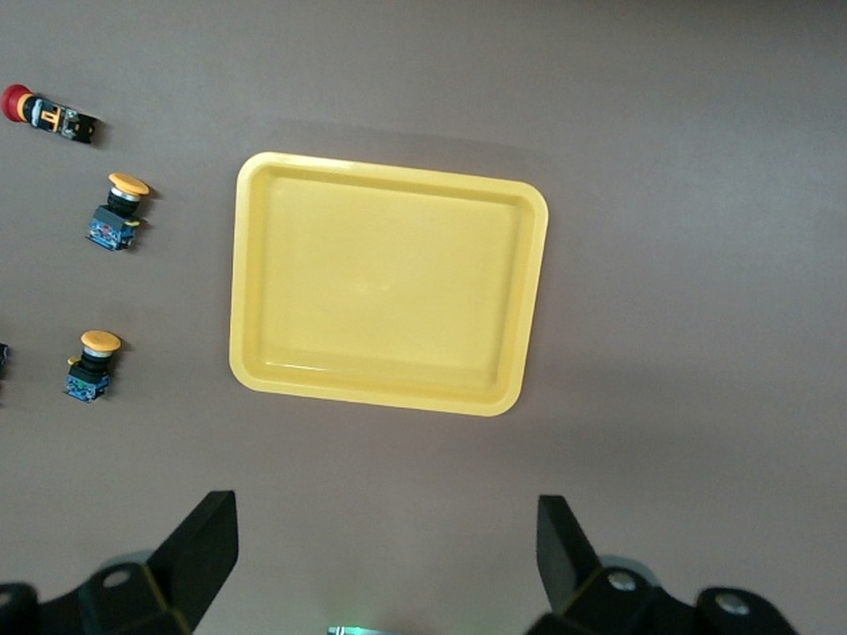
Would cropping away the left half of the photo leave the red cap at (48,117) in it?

no

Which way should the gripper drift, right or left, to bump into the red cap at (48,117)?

left

